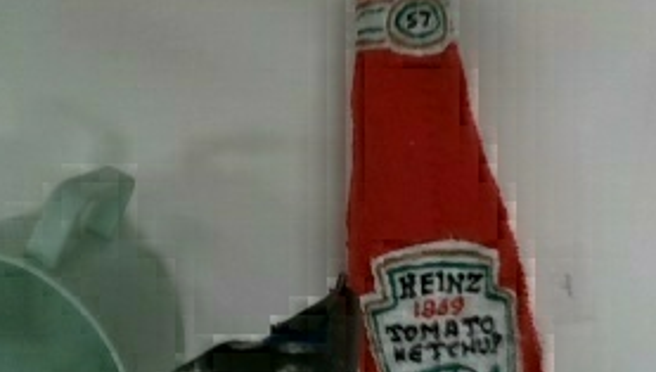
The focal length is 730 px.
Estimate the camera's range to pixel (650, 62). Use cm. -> 29.4cm
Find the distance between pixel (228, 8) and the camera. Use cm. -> 30.8cm
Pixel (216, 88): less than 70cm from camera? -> Yep
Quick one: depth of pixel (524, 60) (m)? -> 0.298m
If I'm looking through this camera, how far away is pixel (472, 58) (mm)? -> 297mm
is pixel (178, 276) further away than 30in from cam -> Nope
